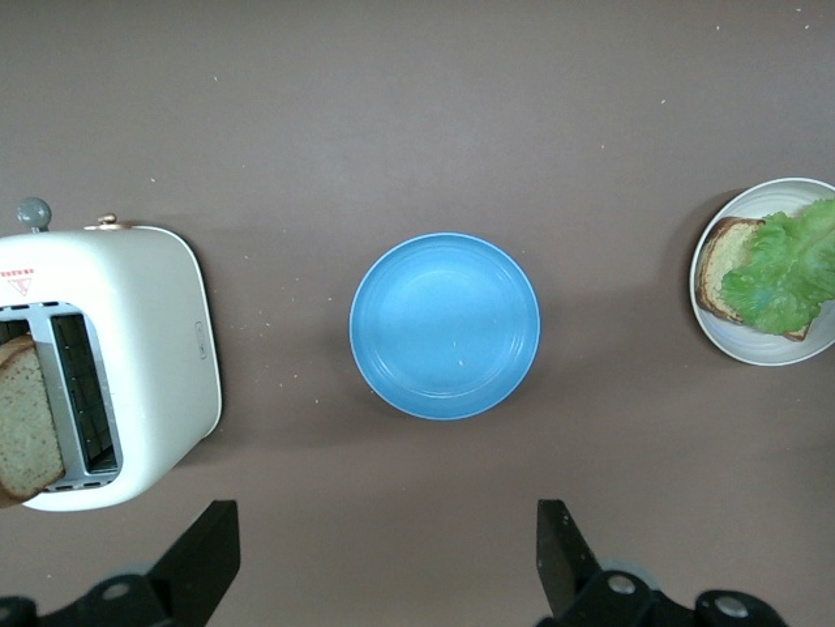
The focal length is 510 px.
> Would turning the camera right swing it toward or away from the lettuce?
Toward
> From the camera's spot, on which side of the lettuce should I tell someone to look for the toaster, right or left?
Left
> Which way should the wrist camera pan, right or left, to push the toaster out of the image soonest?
Right
